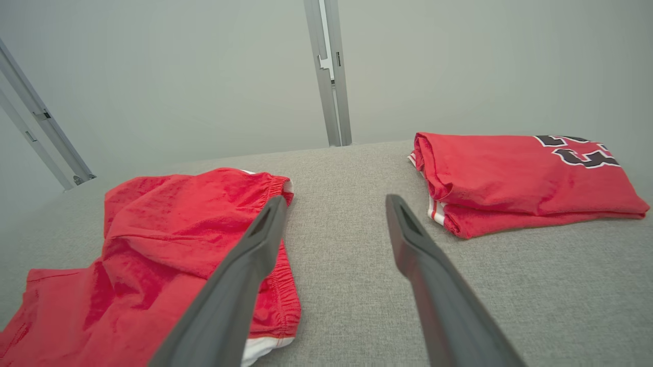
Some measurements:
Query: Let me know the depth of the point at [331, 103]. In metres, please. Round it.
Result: The camera is 0.74 metres from the point at [331, 103].
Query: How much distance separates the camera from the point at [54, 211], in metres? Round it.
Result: Maybe 0.45 metres.
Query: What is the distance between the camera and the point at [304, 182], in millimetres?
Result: I'd say 376 millimetres.
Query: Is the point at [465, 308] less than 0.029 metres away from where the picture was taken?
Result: nope
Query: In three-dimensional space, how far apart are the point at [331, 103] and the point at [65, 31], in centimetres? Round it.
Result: My estimate is 83 centimetres.
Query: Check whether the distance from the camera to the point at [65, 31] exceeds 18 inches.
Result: yep
